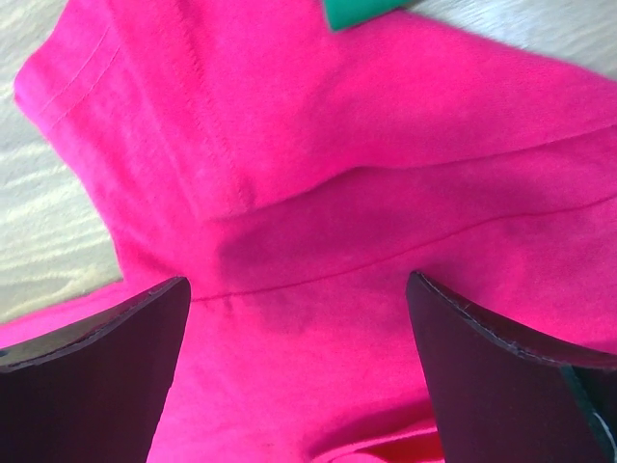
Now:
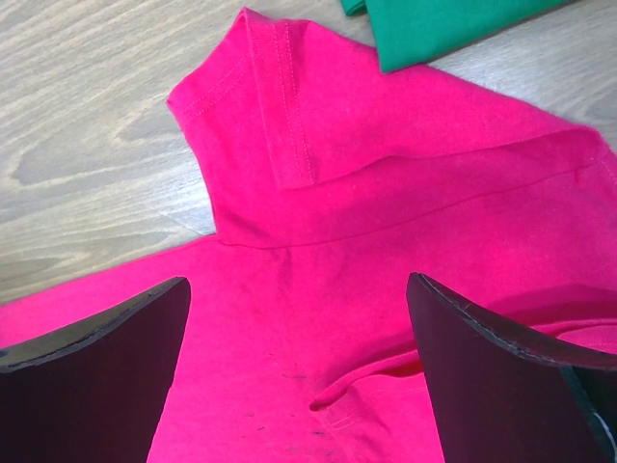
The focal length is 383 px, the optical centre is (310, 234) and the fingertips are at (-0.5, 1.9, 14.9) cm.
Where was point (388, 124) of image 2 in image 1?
[352, 117]
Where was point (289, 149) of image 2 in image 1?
[205, 161]
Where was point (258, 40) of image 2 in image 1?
out of view
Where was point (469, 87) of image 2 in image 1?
[481, 46]
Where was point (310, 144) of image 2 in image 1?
[236, 152]
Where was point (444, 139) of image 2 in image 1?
[444, 137]
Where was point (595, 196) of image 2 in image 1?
out of view
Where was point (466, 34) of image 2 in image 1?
out of view
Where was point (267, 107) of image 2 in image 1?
[157, 100]
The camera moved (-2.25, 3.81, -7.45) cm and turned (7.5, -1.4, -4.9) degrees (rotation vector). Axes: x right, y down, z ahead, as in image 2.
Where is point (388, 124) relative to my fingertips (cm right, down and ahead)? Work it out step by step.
In image 1: (352, 117)
Lens distortion: small
With the camera's turn undone = (352, 117) rotated by (-7.5, 1.4, 4.9) degrees = (368, 174)
Shift in y = 174 - 124 = 50 px
Pixels from centre = 174 - 234 = -60 px
Depth = (focal length × move down - pixels from centre × move ahead) / shift = (383 × 3.81 - (-60) × (-7.45)) / 50 = (1459.23 - 447) / 50 = 1012.23 / 50 = 20.2 cm
Right of the camera = (x - centre x) × depth / focal length = (388 - 310) × 20.2 / 383 = 4.1 cm
Down from the camera = (y - centre y) × depth / focal length = (124 - 234) × 20.2 / 383 = -5.8 cm
From the fingertips = (right, down, depth) - fingertips = (4.1, -5.8, 20.2) - (-0.5, 1.9, 14.9) = (4.6, -7.7, 5.3) cm
If I closed now, would that point be between the fingertips? no
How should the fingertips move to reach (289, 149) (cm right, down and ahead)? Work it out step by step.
In image 1: (205, 161)
Lens distortion: small
With the camera's turn undone = (205, 161) rotated by (-7.5, 1.4, 4.9) degrees = (221, 204)
Shift in x = 221 - 289 = -68 px
Pixels from centre = 221 - 310 = -89 px
Depth = (focal length × move right - pixels from centre × move ahead) / shift = (383 × (-2.25) - (-89) × (-7.45)) / (-68) = (-861.75 - 663.05) / (-68) = -1524.8 / (-68) = 22.4 cm
Right of the camera = (x - centre x) × depth / focal length = (289 - 310) × 22.4 / 383 = -1.2 cm
Down from the camera = (y - centre y) × depth / focal length = (149 - 234) × 22.4 / 383 = -5.0 cm
From the fingertips = (right, down, depth) - fingertips = (-1.2, -5.0, 22.4) - (-0.5, 1.9, 14.9) = (-0.7, -6.9, 7.5) cm
If I closed now, would that point be between the fingertips? no
